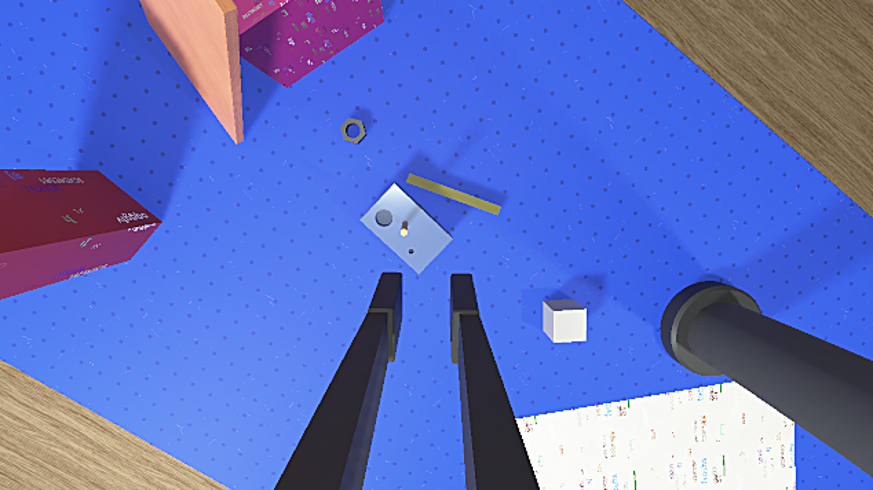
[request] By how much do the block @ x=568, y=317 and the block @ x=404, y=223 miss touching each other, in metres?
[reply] 0.110 m
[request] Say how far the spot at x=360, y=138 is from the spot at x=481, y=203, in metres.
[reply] 0.119 m
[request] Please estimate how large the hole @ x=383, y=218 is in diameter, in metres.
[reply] 0.014 m
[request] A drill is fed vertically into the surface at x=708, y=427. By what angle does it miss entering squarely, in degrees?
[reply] 0°
